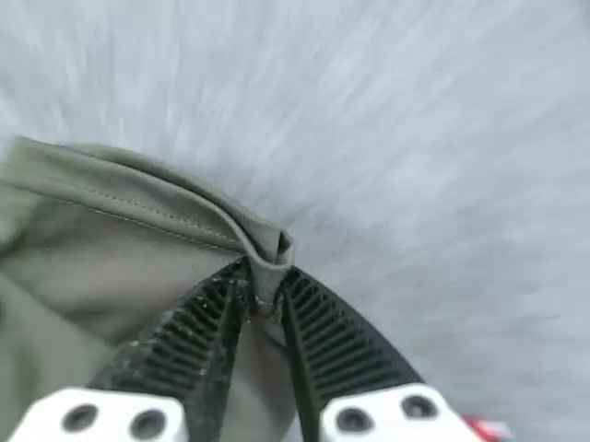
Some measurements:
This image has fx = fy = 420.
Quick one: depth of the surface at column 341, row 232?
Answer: Close to 0.203 m.
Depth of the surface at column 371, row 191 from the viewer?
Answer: The surface at column 371, row 191 sits about 0.204 m away.
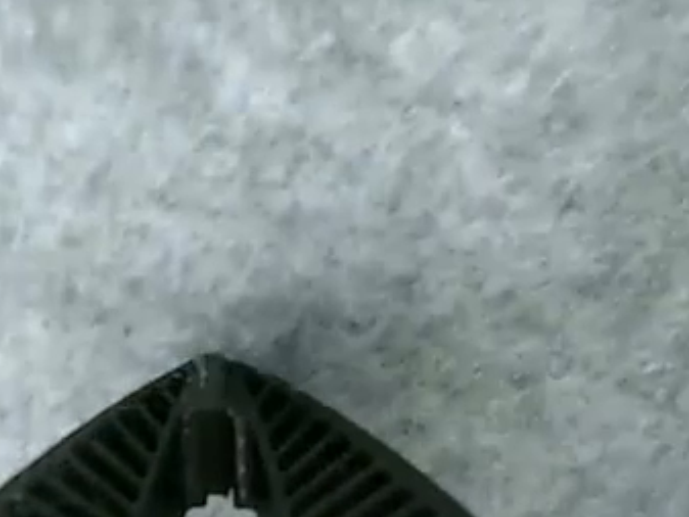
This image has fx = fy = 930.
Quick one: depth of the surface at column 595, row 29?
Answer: Close to 0.106 m.
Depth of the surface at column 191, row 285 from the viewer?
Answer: The surface at column 191, row 285 sits about 0.112 m away.
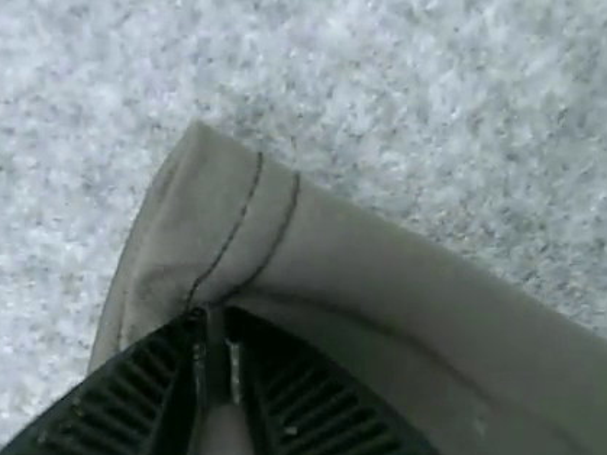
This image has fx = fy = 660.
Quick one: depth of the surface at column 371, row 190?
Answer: Close to 0.113 m.
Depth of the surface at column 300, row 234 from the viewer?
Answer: The surface at column 300, row 234 sits about 0.110 m away.
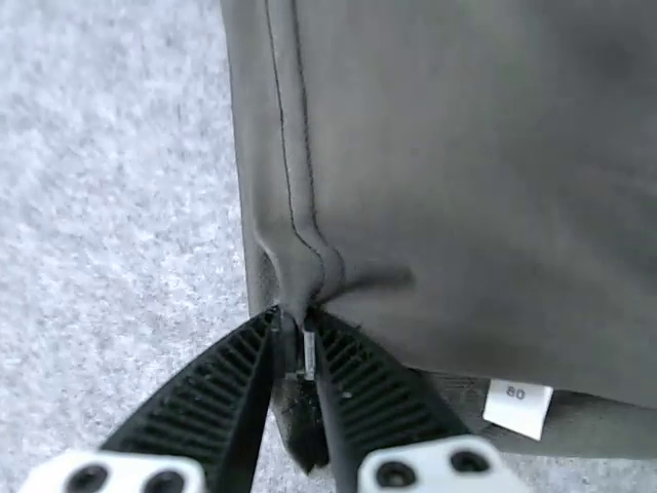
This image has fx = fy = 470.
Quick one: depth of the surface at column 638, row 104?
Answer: Close to 0.119 m.
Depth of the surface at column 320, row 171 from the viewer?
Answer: The surface at column 320, row 171 sits about 0.128 m away.
